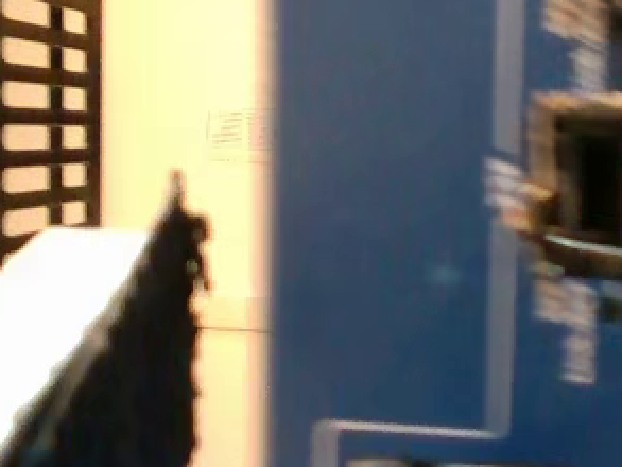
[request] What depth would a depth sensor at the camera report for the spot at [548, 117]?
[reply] Around 12 cm.
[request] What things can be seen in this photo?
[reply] A blue panel with pale lines, a blurry square part with a dark opening, a dark grid, a cream-coloured surface and a dark jagged object beside a bright white area.
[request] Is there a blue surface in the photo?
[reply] Yes, there is a large blue surface in the photo.
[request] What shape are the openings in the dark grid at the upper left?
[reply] Rectangular
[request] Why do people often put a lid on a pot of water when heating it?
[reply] A lid keeps the heat in, so the water boils sooner.
